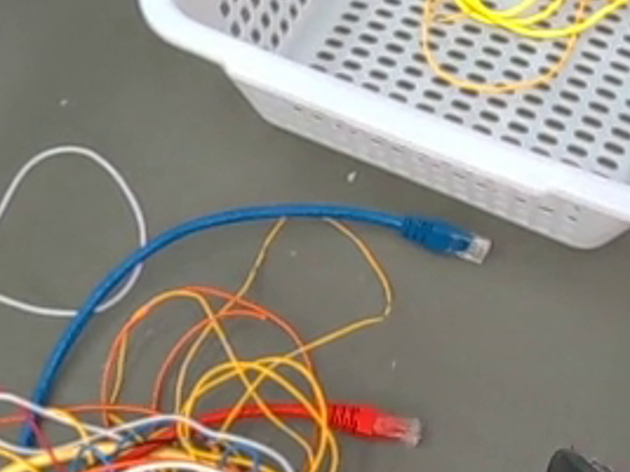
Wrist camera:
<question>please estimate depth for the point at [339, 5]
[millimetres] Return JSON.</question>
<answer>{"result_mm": 526}</answer>
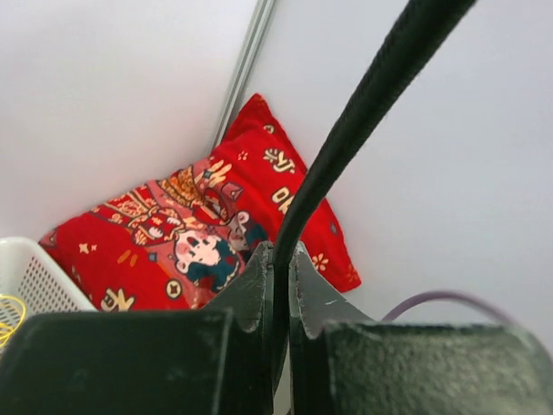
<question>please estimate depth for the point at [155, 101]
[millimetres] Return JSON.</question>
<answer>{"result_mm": 737}</answer>
